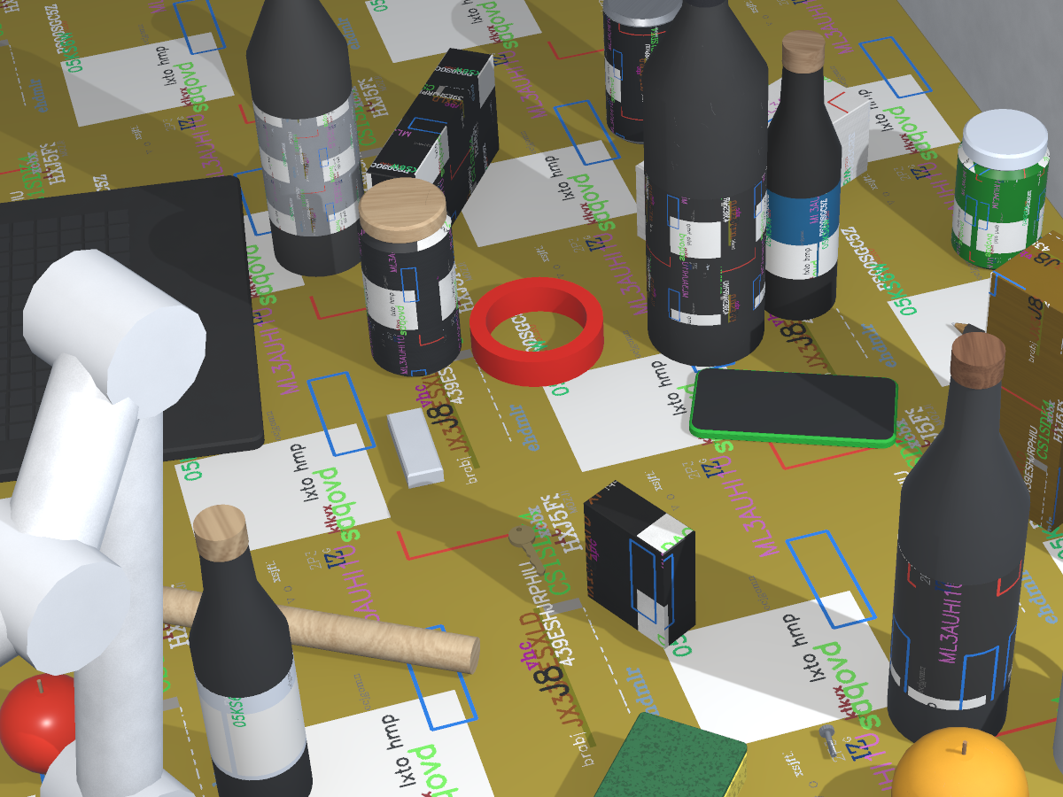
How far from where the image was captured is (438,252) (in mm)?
1840

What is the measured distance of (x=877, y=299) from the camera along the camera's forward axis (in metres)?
1.954

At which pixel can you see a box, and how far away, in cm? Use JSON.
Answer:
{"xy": [446, 130], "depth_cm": 199.0}

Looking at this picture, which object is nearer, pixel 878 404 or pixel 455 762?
pixel 455 762

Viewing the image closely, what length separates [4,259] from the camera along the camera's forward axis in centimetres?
202.2

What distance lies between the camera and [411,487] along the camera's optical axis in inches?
71.59

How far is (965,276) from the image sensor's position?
6.464 ft

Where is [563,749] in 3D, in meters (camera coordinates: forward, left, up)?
(1.632, -0.021, -0.223)

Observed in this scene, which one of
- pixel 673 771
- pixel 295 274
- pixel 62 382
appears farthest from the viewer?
pixel 295 274

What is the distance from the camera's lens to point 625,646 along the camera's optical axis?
1.696 meters

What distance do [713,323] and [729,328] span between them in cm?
1.4

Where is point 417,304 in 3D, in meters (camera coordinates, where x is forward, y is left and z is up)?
(1.859, 0.083, 0.068)

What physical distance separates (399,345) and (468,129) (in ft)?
0.780

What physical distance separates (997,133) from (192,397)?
632 mm

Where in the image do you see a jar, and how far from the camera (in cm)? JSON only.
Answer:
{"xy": [999, 187], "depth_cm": 191.5}

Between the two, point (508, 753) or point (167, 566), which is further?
point (167, 566)

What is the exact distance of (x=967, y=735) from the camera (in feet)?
5.017

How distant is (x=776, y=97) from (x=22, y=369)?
0.627 m

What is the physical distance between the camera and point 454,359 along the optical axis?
75.37 inches
